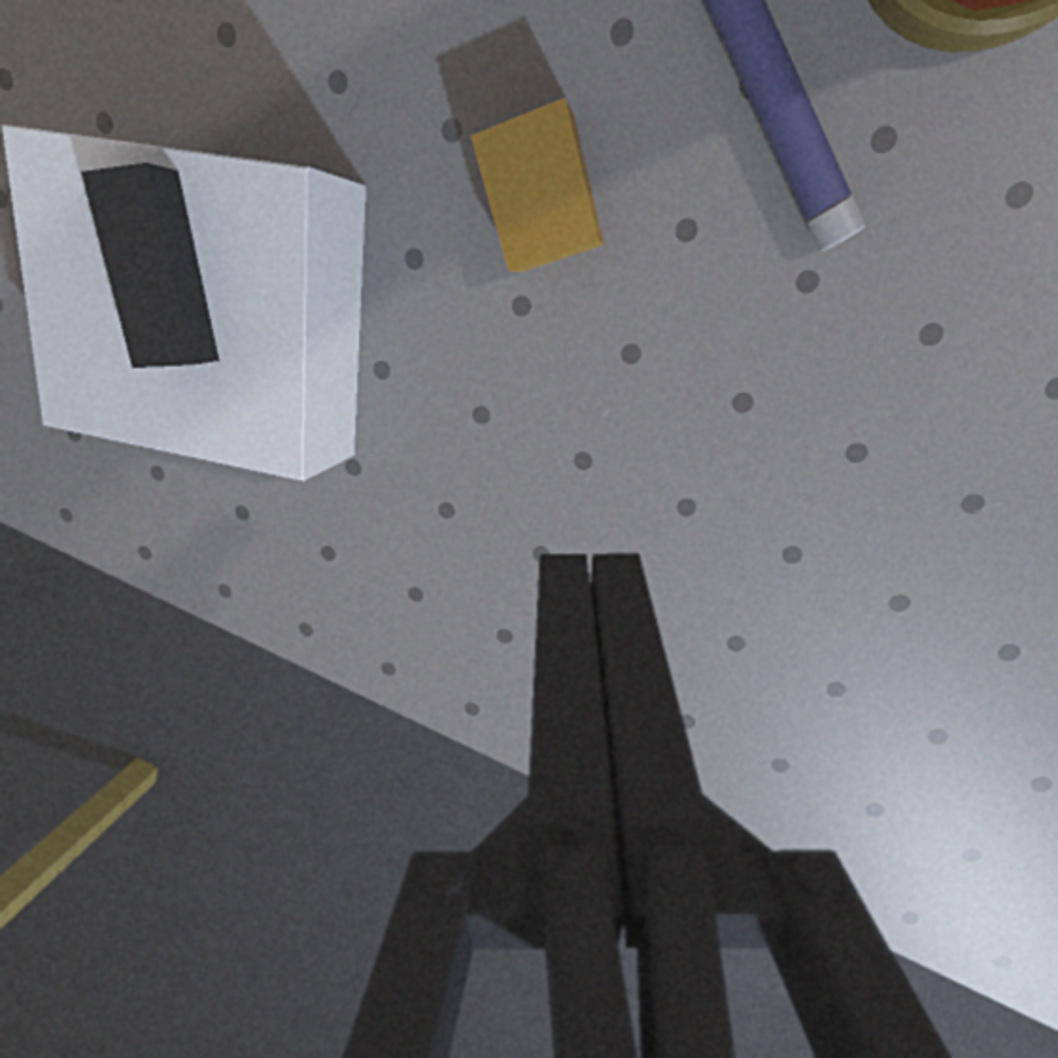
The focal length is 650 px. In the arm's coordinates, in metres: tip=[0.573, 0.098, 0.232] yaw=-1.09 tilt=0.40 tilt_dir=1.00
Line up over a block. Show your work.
Block: pixel (539, 187)
Spot straight below the gripper: (640, 405)
Gap right in the image ~ -0.041 m
Gap up in the image ~ 0.087 m
Image right, in the arm's axes = (cos(yaw), sin(yaw)) = (cos(-1.09), sin(-1.09)) = (0.462, -0.887)
Image up, in the arm's axes = (-sin(yaw), cos(yaw)) = (0.887, 0.462)
Move = gap right * image right + gap up * image up = -0.041 * (0.462, -0.887) + 0.087 * (0.887, 0.462) = (0.058, 0.077) m
Target = tip + move = (0.573, 0.098) + (0.058, 0.077) = (0.631, 0.175) m
Distance to move = sqrt(0.058**2 + 0.077**2) = 0.096 m
Lined up to begin with (within 0.02 m)? 0.096 >= 0.02, so no
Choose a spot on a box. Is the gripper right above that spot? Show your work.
Box: pixel (255, 299)
Spot straight below the gripper: (640, 405)
Gap right in the image ~ -0.153 m
Gap up in the image ~ 0.047 m
Image right, in the arm's axes = (cos(yaw), sin(yaw)) = (cos(-1.09), sin(-1.09)) = (0.462, -0.887)
Image up, in the arm's axes = (-sin(yaw), cos(yaw)) = (0.887, 0.462)
Move = gap right * image right + gap up * image up = -0.153 * (0.462, -0.887) + 0.047 * (0.887, 0.462) = (-0.029, 0.157) m
Target = tip + move = (0.573, 0.098) + (-0.029, 0.157) = (0.544, 0.255) m
Distance to move = sqrt((-0.029)**2 + 0.157**2) = 0.160 m
Lined up (within 0.02 m)? 0.160 >= 0.02, so no
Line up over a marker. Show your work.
Marker: pixel (786, 118)
Spot straight below the gripper: (640, 405)
Gap right in the image ~ 0.047 m
Gap up in the image ~ 0.106 m
Image right, in the arm's axes = (cos(yaw), sin(yaw)) = (cos(-1.09), sin(-1.09)) = (0.462, -0.887)
Image up, in the arm's axes = (-sin(yaw), cos(yaw)) = (0.887, 0.462)
Move = gap right * image right + gap up * image up = 0.047 * (0.462, -0.887) + 0.106 * (0.887, 0.462) = (0.116, 0.007) m
Target = tip + move = (0.573, 0.098) + (0.116, 0.007) = (0.689, 0.105) m
Distance to move = sqrt(0.116**2 + 0.007**2) = 0.116 m
Lined up to begin with (within 0.02 m)? 0.116 >= 0.02, so no
